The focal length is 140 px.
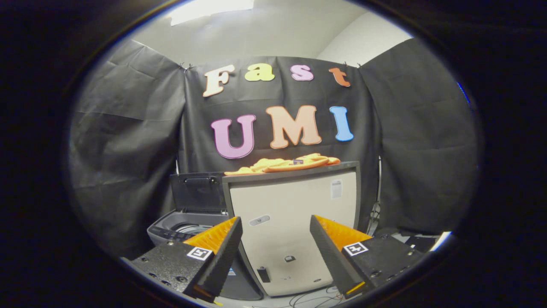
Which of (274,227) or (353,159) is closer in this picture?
(274,227)

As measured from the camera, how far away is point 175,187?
1.812ft

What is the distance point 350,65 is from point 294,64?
664 millimetres

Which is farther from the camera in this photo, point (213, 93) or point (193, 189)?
point (213, 93)

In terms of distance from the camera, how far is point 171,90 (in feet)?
2.123

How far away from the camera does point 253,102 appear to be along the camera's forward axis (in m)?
0.843

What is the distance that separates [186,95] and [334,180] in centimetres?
106.8

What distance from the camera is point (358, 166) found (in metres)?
0.346

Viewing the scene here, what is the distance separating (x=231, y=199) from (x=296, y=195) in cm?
15.0

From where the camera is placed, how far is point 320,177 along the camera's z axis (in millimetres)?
325

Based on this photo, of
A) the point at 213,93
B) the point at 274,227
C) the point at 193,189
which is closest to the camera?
the point at 274,227

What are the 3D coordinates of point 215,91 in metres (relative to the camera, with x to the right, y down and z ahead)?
(-0.418, -0.531, 0.783)

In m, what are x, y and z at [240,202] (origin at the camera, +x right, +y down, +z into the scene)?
(-0.082, 0.109, 0.295)

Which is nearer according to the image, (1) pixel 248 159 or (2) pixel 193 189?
(2) pixel 193 189

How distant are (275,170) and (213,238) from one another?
24.4cm

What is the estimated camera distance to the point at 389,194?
83.8 cm

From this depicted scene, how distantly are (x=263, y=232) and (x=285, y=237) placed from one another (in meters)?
0.057

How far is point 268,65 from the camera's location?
0.875 meters

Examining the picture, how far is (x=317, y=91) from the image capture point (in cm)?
88.9

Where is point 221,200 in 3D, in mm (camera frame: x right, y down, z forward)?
(-256, 214, 584)

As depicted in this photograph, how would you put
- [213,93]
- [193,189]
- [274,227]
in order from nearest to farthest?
[274,227] → [193,189] → [213,93]

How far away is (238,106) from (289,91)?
376 millimetres

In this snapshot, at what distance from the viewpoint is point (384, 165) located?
2.933 feet
